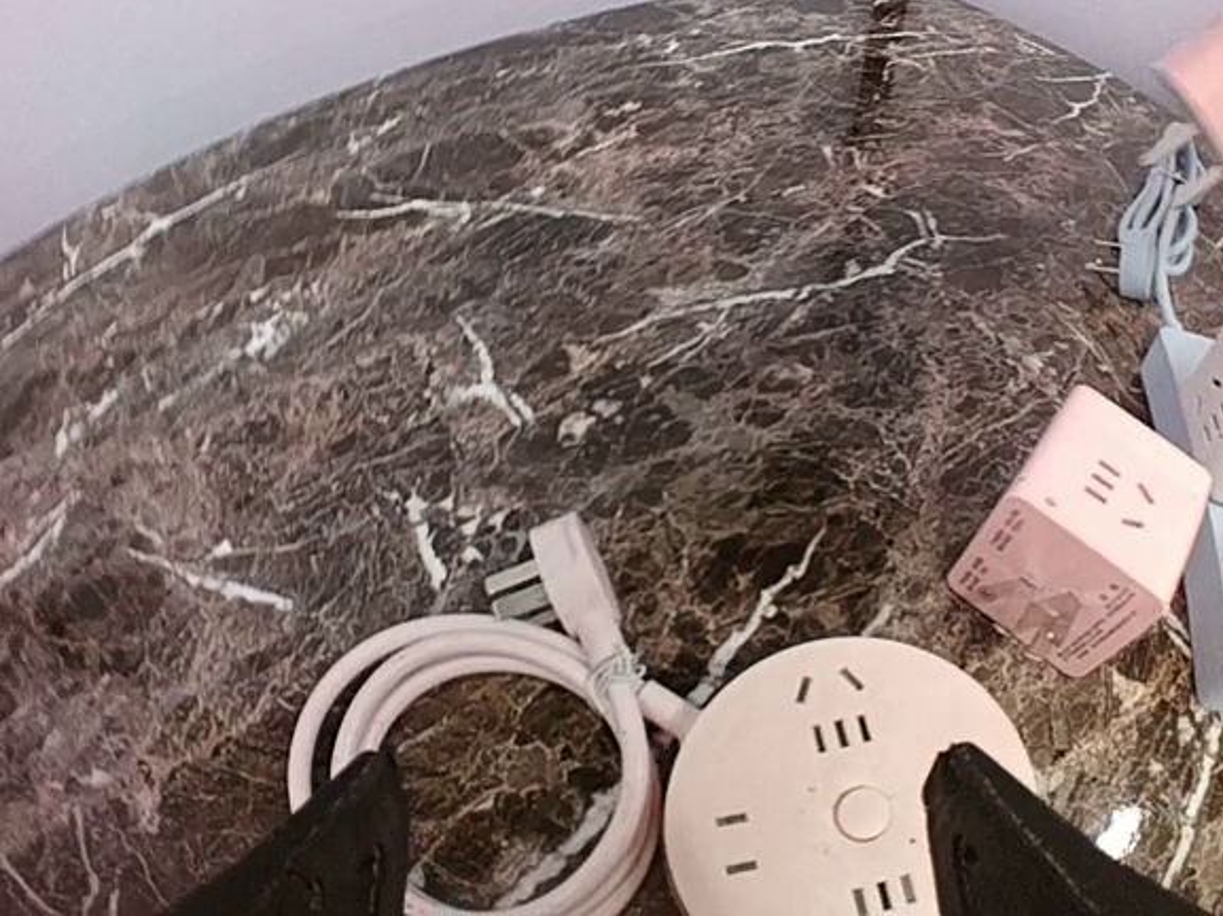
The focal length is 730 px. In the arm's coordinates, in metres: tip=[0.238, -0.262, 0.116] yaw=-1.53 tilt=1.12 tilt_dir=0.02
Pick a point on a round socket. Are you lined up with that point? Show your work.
Round socket: at (848, 800)
Going straight down, the gripper lands at: (659, 849)
Offset right in the image: about 0.047 m
Offset up in the image: about 0.011 m
Image right, in the arm's axes = (cos(yaw), sin(yaw)) = (cos(-1.53), sin(-1.53)) = (0.041, -0.999)
Image up, in the arm's axes = (-sin(yaw), cos(yaw)) = (0.999, 0.041)
Move = offset right * image right + offset up * image up = 0.047 * (0.041, -0.999) + 0.011 * (0.999, 0.041) = (0.013, -0.047) m
Goal = tip + move = (0.238, -0.262) + (0.013, -0.047) = (0.251, -0.309) m
Length of the move = sqrt(0.013^2 + (-0.047)^2) = 0.049 m
Lined up (within 0.02 m)? 0.049 >= 0.02, so no
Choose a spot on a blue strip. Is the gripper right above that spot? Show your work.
Blue strip: at (1215, 632)
Going straight down, the gripper lands at: (659, 849)
Offset right in the image: about 0.193 m
Offset up in the image: about 0.047 m
Image right, in the arm's axes = (cos(yaw), sin(yaw)) = (cos(-1.53), sin(-1.53)) = (0.041, -0.999)
Image up, in the arm's axes = (-sin(yaw), cos(yaw)) = (0.999, 0.041)
Move = offset right * image right + offset up * image up = 0.193 * (0.041, -0.999) + 0.047 * (0.999, 0.041) = (0.055, -0.191) m
Goal = tip + move = (0.238, -0.262) + (0.055, -0.191) = (0.293, -0.453) m
Length of the move = sqrt(0.055^2 + (-0.191)^2) = 0.199 m
Lined up (within 0.02 m)? 0.199 >= 0.02, so no
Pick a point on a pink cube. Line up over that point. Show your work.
Pink cube: at (1082, 535)
Going straight down, the gripper lands at: (659, 849)
Offset right in the image: about 0.115 m
Offset up in the image: about 0.068 m
Image right, in the arm's axes = (cos(yaw), sin(yaw)) = (cos(-1.53), sin(-1.53)) = (0.041, -0.999)
Image up, in the arm's axes = (-sin(yaw), cos(yaw)) = (0.999, 0.041)
Move = offset right * image right + offset up * image up = 0.115 * (0.041, -0.999) + 0.068 * (0.999, 0.041) = (0.073, -0.112) m
Goal = tip + move = (0.238, -0.262) + (0.073, -0.112) = (0.311, -0.374) m
Length of the move = sqrt(0.073^2 + (-0.112)^2) = 0.134 m
Lined up to begin with (within 0.02 m)? 0.134 >= 0.02, so no
